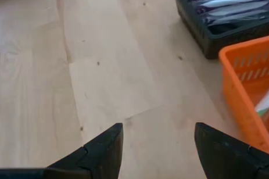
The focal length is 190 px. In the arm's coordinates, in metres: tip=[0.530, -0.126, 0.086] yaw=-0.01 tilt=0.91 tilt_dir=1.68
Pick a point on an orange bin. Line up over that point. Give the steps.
Orange bin: pixel (267, 103)
Where the gripper would land: (164, 159)
Gap right in the picture ≈ 0.089 m
Gap up in the picture ≈ 0.035 m
Picture right, in the arm's axes = (cos(yaw), sin(yaw)) = (cos(-0.01), sin(-0.01)) = (1.000, -0.010)
Picture up, in the arm's axes = (-sin(yaw), cos(yaw)) = (0.010, 1.000)
Move = gap right × picture right + gap up × picture up = 0.089 × (1.000, -0.010) + 0.035 × (0.010, 1.000) = (0.089, 0.034) m
Target = tip + move = (0.530, -0.126) + (0.089, 0.034) = (0.619, -0.092) m
Length of the move = √(0.089² + 0.034²) = 0.095 m
Lined up before the move (within 0.02 m)? 0.095 ≥ 0.02, so no
